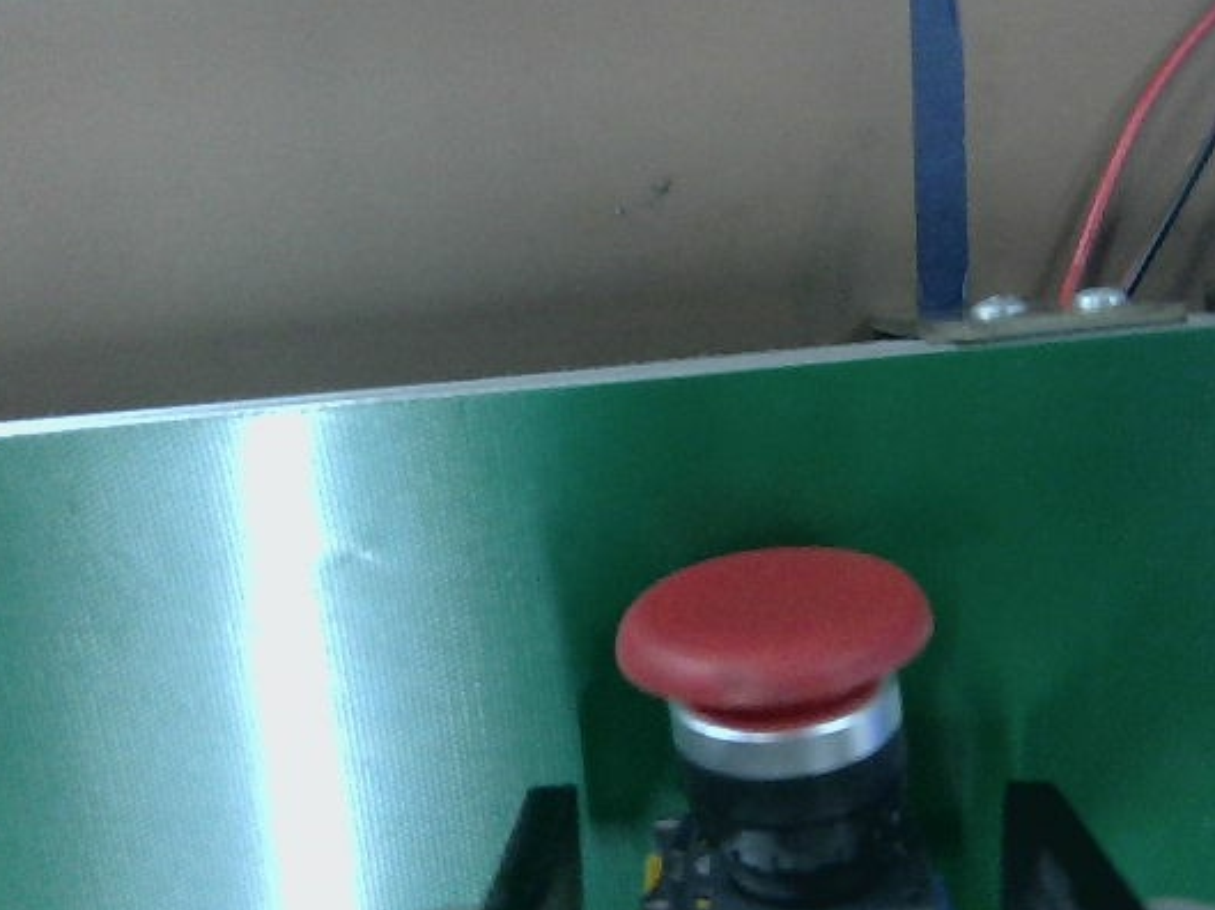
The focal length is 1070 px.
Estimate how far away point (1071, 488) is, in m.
0.153
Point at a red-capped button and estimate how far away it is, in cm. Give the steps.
Pixel: (772, 633)
Edge pixels: (618, 638), (929, 638)
Span in the image = 929 - 618 = 311 px
Real span ≈ 4.0 cm
Depth = focal length * real span / span in the image = 1070 * 4.0 / 311 = 13.8 cm
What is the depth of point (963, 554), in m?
0.156
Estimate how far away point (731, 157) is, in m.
0.214
